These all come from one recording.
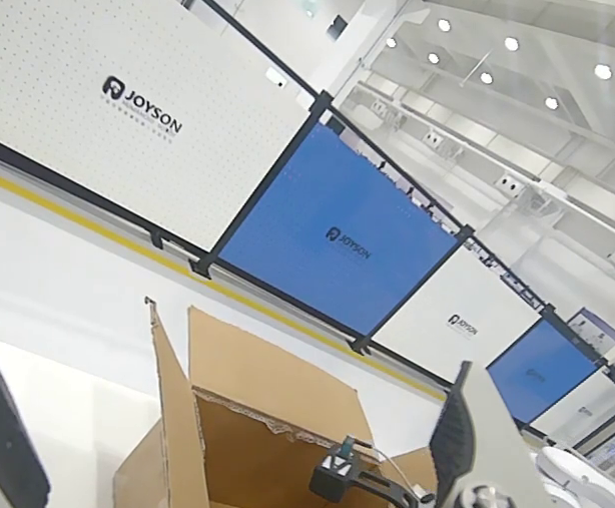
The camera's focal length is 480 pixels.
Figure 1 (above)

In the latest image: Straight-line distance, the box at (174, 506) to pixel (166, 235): 2.52 m.
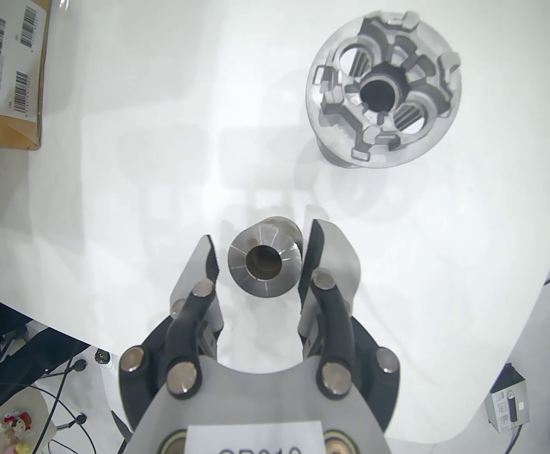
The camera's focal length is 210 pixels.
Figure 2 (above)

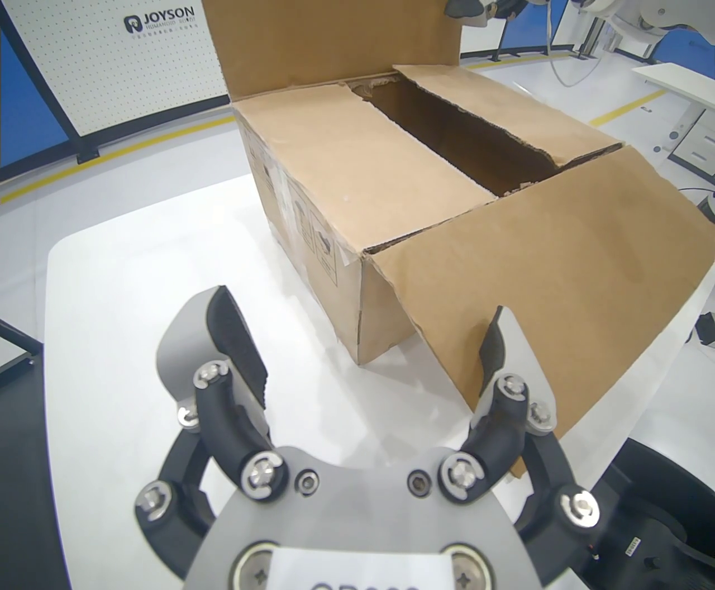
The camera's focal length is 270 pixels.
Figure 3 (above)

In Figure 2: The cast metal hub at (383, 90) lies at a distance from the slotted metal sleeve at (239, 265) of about 0.10 m.
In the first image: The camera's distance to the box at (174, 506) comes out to 0.23 m.
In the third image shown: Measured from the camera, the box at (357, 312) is 0.19 m away.
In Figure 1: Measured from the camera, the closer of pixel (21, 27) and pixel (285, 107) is pixel (21, 27).
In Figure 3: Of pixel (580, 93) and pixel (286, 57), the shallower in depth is pixel (286, 57).
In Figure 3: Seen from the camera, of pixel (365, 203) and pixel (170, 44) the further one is pixel (170, 44).
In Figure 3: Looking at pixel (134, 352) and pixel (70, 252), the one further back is pixel (70, 252).
